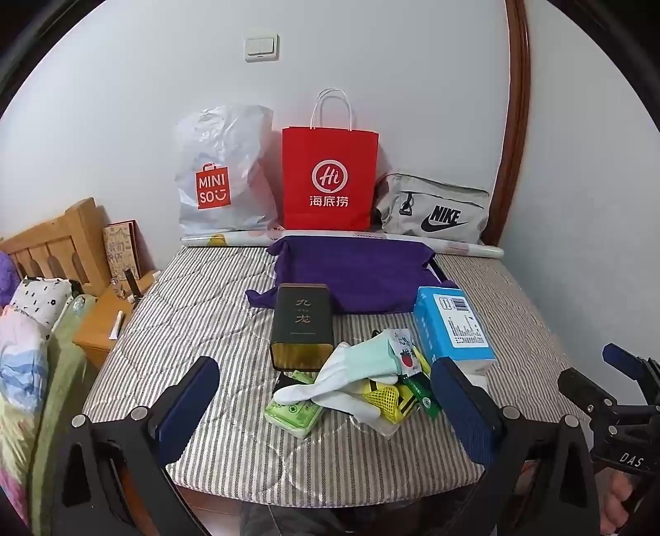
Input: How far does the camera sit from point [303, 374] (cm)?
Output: approx. 30.6 cm
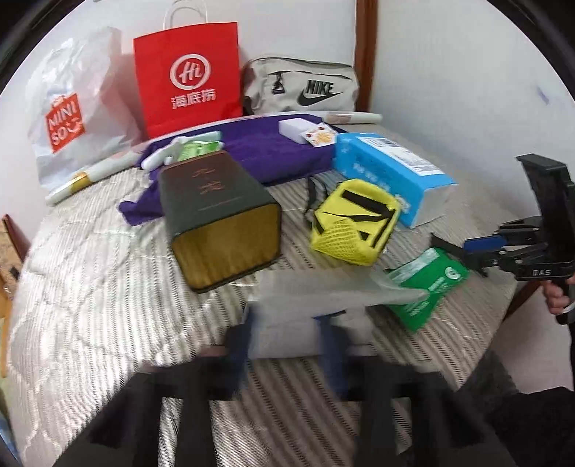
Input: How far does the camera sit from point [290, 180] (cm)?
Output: approx. 29.6 cm
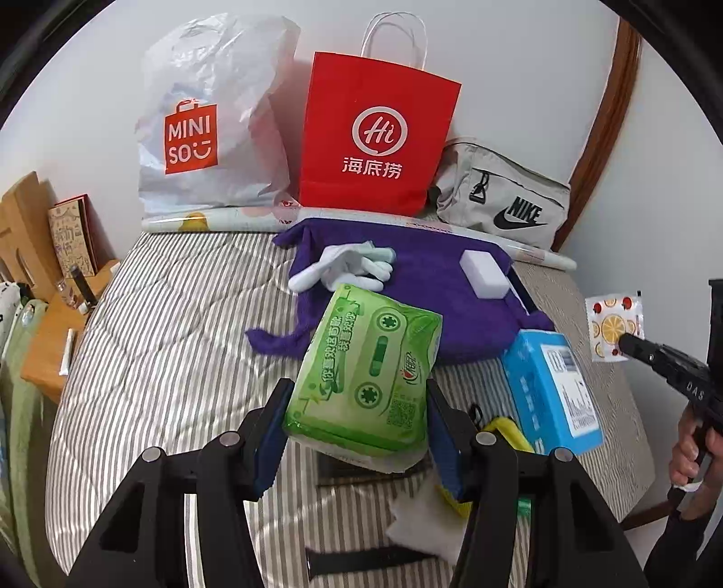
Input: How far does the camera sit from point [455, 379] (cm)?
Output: approx. 29.0 cm
